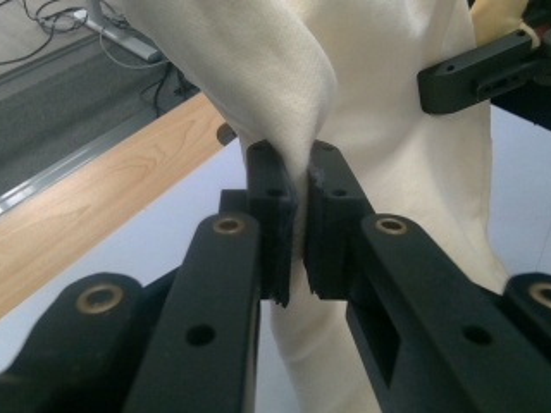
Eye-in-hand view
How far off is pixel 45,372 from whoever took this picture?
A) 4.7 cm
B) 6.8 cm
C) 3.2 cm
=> A
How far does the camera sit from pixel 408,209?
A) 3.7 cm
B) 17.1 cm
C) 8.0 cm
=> B
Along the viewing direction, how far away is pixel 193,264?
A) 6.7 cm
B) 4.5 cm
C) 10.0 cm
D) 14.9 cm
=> A
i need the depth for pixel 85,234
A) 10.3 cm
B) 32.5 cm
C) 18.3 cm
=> B
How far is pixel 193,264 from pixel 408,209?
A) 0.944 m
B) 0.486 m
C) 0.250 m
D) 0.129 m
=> D
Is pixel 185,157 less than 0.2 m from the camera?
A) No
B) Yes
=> A
